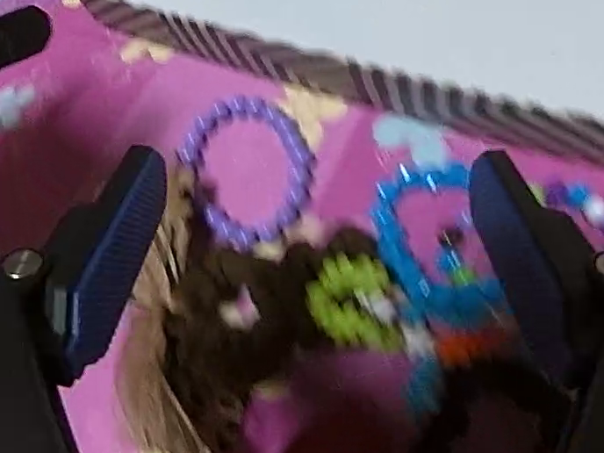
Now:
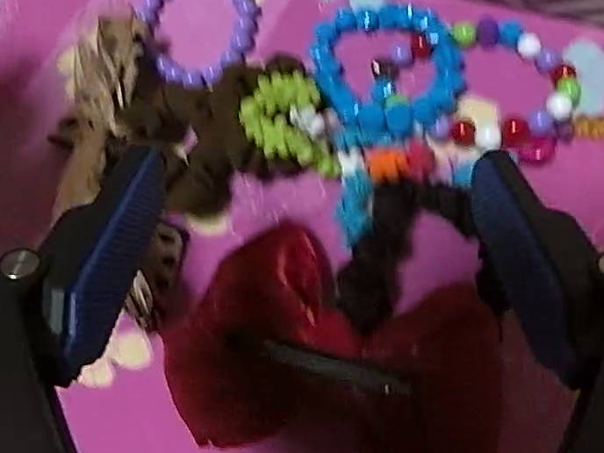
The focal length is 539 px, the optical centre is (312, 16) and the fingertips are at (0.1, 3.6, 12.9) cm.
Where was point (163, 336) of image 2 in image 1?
out of view
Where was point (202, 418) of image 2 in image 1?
out of view
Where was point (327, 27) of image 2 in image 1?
[388, 186]
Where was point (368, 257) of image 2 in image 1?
[436, 440]
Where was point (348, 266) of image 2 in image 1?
[417, 449]
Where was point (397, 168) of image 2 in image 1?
[468, 355]
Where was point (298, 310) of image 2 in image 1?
out of view
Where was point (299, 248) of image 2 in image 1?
[369, 429]
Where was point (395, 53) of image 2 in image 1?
[460, 216]
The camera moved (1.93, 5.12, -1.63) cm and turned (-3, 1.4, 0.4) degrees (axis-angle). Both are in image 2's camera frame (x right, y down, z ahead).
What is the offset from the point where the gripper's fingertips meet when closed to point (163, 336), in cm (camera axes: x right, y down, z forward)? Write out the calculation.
In image 1: out of view, so can't triangulate
Depth ≈ 14.9 cm
Right of the camera ≈ -4.9 cm
Down from the camera ≈ 10.5 cm
From the fingertips = (right, down, depth) − fingertips = (-4.9, 10.5, 14.9) − (0.1, 3.6, 12.9) = (-5.0, 6.9, 2.0) cm
Between the fingers? no
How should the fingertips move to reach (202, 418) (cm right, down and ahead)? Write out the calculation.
In image 1: out of view, so can't triangulate
Depth ≈ 13.1 cm
Right of the camera ≈ -3.4 cm
Down from the camera ≈ 12.6 cm
From the fingertips = (right, down, depth) − fingertips = (-3.4, 12.6, 13.1) − (0.1, 3.6, 12.9) = (-3.5, 9.0, 0.2) cm
Between the fingers? no
